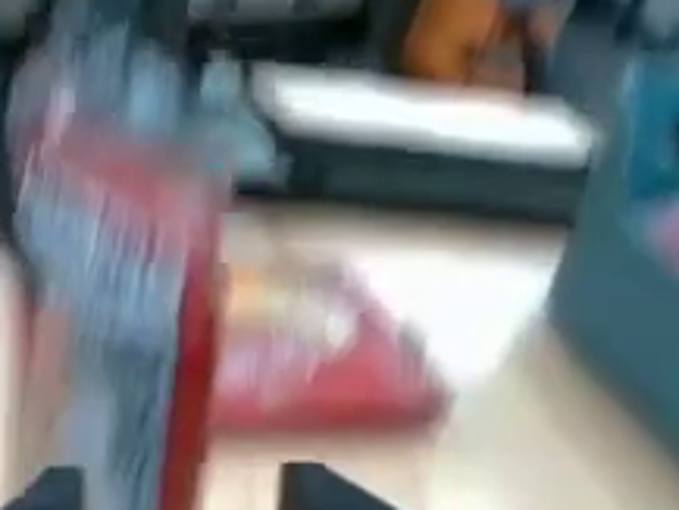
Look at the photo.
Q: Could you estimate how far the basket at (639, 298) is from the camera?
A: approximately 0.490 metres
Q: Quick one: depth of the surface at (320, 204)?
A: approximately 0.558 metres
Q: What's the as-the-crow-flies distance from the surface at (486, 35) to the basket at (639, 298)?
A: approximately 2.657 metres
